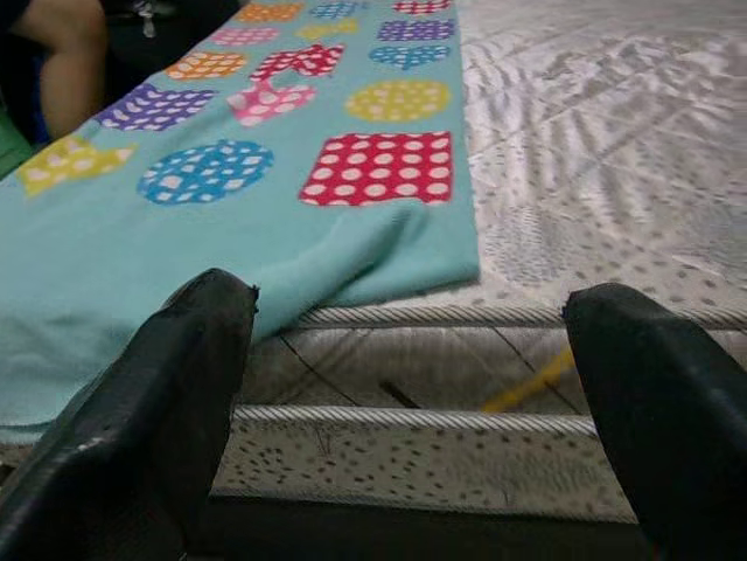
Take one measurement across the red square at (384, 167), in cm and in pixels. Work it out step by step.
True size ≈ 13.2 cm
Edges: (312, 169), (451, 167)
Size in pixels = sqrt((451 - 312)^2 + (169 - 167)^2) = 139 px
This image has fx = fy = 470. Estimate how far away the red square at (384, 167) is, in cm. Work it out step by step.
Depth = focal length * true size / size in pixels = 470 * 13.2 / 139 = 44.6 cm
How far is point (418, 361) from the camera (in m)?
0.289
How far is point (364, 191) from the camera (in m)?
0.420
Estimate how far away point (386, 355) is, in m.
0.291
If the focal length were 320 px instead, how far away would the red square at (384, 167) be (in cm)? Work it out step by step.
Depth = focal length * true size / size in pixels = 320 * 13.2 / 139 = 30.4 cm
